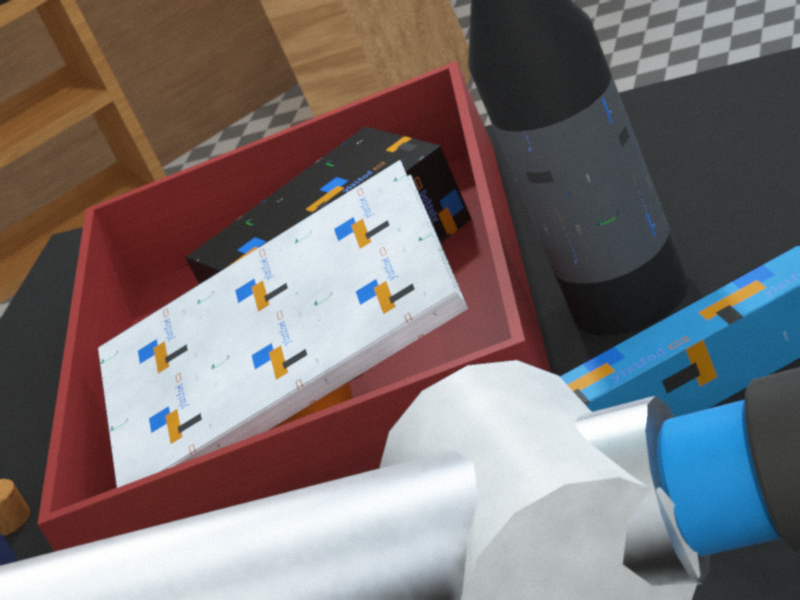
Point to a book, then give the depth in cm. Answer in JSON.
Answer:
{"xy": [278, 328], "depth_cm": 119.2}

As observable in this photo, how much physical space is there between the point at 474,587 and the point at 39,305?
803 mm

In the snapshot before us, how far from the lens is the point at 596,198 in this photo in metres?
1.145

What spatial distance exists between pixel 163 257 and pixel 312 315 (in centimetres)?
33.5

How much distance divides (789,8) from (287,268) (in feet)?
8.253

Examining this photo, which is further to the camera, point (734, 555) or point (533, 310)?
point (533, 310)

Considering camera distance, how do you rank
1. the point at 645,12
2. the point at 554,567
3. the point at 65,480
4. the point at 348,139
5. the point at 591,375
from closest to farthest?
the point at 554,567 < the point at 591,375 < the point at 65,480 < the point at 348,139 < the point at 645,12

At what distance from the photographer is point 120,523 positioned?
3.706ft

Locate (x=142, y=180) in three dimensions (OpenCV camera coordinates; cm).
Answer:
(-36.1, -16.7, 274.3)

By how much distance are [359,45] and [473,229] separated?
2.021m

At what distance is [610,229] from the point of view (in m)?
1.156

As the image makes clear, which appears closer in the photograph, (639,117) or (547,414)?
(547,414)

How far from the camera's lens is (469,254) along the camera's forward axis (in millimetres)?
1342

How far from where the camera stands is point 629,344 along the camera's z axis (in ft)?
3.613

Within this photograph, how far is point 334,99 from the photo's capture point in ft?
11.225

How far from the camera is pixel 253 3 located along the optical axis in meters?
4.063

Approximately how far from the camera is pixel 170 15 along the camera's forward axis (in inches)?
156.94

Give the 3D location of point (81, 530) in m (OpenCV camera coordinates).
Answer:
(-0.184, 0.133, 1.130)
